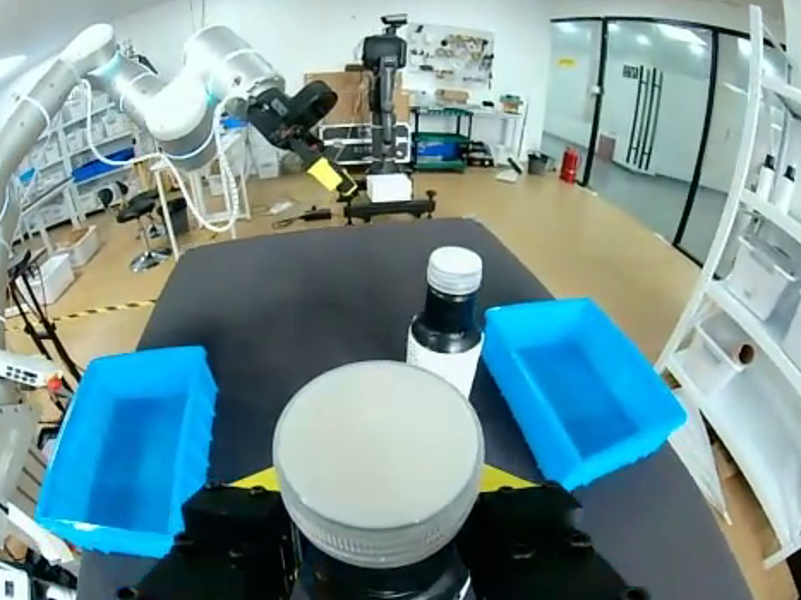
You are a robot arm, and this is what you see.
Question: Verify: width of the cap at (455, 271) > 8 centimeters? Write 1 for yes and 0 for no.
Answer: 0

